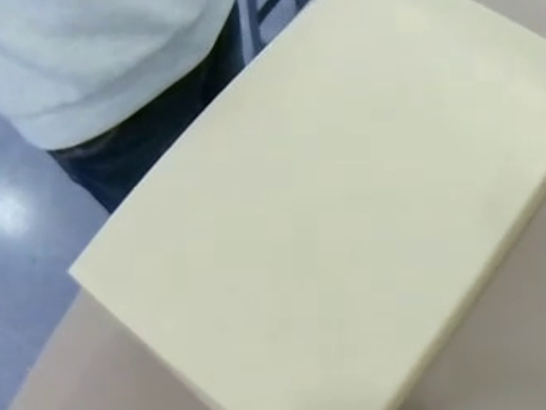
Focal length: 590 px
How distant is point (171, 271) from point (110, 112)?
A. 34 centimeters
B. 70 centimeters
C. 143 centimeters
A.
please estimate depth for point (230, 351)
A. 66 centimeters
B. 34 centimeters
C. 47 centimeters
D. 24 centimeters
B.
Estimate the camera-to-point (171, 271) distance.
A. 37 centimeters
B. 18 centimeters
A.
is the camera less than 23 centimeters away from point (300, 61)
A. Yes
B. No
B.
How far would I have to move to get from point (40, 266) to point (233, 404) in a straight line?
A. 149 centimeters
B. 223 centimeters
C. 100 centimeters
A.
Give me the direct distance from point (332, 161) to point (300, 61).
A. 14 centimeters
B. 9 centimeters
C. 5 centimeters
B.
